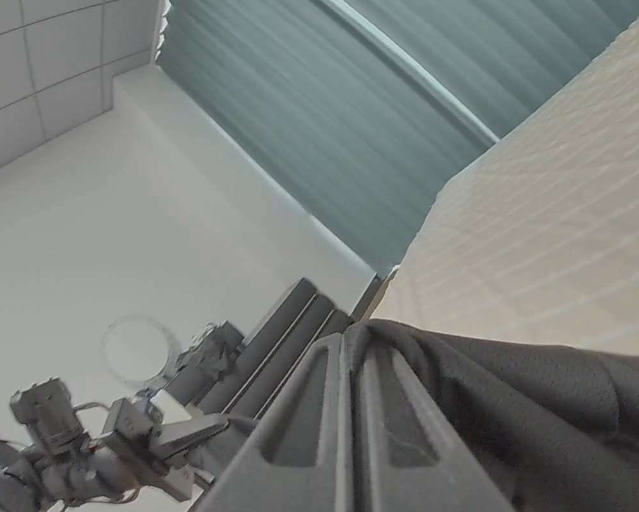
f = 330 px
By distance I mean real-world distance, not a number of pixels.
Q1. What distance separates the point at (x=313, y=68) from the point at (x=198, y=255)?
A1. A straight line from the point at (x=313, y=68) to the point at (x=198, y=255) would be 1.71 m long.

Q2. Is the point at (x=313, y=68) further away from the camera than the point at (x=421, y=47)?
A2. yep

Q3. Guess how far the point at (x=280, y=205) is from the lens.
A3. The point at (x=280, y=205) sits 2.76 m from the camera.

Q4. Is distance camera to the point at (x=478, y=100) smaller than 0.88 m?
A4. nope

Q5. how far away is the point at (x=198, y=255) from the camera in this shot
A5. The distance from the camera to the point at (x=198, y=255) is 2.68 m.

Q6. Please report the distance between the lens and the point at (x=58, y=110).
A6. Along the camera's viewing axis, the point at (x=58, y=110) is 2.24 m out.

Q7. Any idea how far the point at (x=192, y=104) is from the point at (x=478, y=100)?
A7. distance from the point at (x=192, y=104) to the point at (x=478, y=100) is roughly 2.42 m

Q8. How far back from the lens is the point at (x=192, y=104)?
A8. In camera coordinates, the point at (x=192, y=104) has a depth of 2.71 m.

